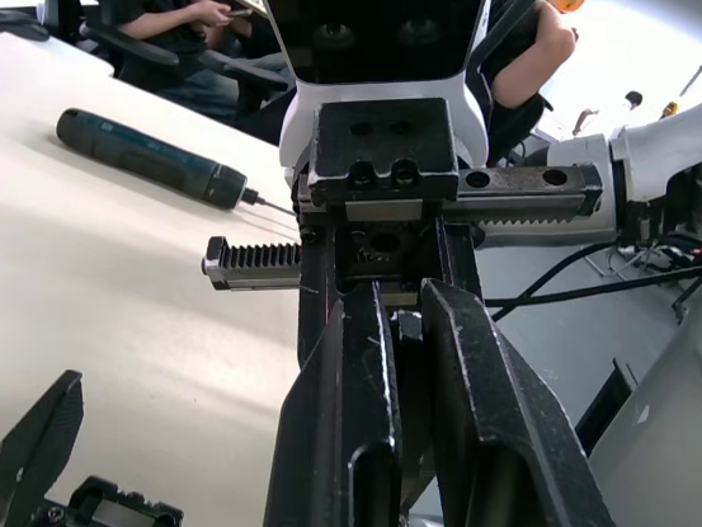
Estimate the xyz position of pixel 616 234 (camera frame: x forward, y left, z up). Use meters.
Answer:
(0.277, -0.148, 0.016)

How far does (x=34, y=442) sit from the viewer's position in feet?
0.390

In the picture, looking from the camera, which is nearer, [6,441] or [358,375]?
[358,375]

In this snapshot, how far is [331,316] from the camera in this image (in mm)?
77

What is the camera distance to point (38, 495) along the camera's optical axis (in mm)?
127

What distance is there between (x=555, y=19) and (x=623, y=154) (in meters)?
0.902

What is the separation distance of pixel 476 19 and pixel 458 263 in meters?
0.057

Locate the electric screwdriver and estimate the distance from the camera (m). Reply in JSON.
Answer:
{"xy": [147, 154], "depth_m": 0.449}

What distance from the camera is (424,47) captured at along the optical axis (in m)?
0.116

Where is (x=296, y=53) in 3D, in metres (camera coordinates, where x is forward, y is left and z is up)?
(0.114, 0.012, 0.047)

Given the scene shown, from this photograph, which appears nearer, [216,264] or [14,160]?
[216,264]

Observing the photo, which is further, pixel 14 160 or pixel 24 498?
pixel 14 160

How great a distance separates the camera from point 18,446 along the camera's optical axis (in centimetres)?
11.7

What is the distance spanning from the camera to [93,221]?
37.9cm

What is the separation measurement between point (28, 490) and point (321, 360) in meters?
0.098

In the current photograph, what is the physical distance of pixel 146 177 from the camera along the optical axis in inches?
18.15

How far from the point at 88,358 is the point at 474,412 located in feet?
0.899

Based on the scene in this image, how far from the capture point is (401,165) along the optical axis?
11.8cm
